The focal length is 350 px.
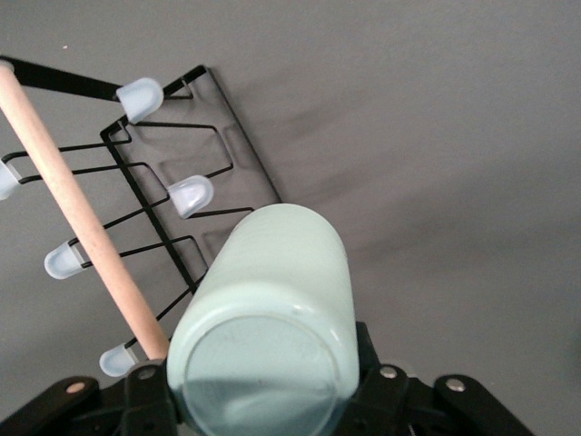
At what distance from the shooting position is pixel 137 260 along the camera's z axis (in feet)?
1.260

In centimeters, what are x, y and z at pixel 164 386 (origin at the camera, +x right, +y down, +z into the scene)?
(-4.1, 5.3, 11.1)

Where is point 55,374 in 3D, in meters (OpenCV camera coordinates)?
(-0.292, 0.191, 0.428)

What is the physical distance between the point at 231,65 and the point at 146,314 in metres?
0.245

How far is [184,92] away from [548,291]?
410mm

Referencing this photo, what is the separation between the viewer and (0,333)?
0.424 meters

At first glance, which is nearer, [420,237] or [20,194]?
[420,237]

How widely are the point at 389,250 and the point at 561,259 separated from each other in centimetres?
16.4

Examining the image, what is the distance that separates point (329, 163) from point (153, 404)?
279 mm

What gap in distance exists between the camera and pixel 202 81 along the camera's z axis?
340mm

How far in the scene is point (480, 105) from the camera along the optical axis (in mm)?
318

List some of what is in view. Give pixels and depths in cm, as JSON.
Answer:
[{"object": "wooden handle", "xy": [83, 213], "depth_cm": 18.7}, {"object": "pegs", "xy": [187, 195], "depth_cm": 20.2}]

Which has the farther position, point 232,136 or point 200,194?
point 232,136

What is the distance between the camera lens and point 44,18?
0.344 metres

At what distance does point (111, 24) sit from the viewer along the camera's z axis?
33.8 centimetres

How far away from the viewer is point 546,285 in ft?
1.128

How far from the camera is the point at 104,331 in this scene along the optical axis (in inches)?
16.04

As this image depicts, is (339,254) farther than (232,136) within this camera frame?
No
